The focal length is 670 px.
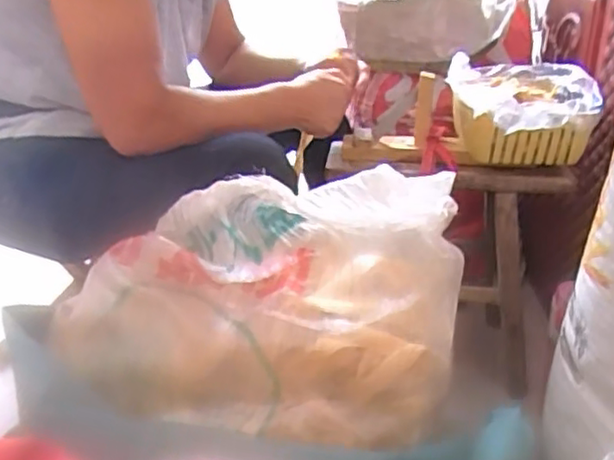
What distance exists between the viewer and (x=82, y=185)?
2.894ft

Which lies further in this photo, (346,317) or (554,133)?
(554,133)

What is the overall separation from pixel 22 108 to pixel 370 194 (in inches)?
18.79

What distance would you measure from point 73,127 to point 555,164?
63.9 cm

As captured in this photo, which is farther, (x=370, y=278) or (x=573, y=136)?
(x=573, y=136)

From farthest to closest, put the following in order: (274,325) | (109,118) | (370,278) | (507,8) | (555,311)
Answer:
(507,8) → (555,311) → (109,118) → (370,278) → (274,325)

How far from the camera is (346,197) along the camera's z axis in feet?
2.249

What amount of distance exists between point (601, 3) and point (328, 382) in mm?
719

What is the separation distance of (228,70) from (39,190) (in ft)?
1.365

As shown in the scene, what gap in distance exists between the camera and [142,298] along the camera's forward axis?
69.0cm

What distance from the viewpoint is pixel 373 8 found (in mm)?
1086

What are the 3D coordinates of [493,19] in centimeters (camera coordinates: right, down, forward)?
(32.1, -36.3, 113.0)

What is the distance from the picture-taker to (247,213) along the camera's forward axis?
656 millimetres

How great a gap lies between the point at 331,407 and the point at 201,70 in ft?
2.440

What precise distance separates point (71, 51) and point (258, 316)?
401mm

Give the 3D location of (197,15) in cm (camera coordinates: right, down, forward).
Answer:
(-15.8, -31.1, 97.9)

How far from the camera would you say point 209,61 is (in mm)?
1169

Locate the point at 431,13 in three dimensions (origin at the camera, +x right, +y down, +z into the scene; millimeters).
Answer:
(213, -370, 1126)

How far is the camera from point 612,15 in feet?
3.011

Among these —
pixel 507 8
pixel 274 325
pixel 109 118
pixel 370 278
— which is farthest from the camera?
pixel 507 8

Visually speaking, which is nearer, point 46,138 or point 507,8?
point 46,138

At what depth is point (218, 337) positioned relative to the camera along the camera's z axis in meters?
0.662

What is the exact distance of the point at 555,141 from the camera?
34.15 inches
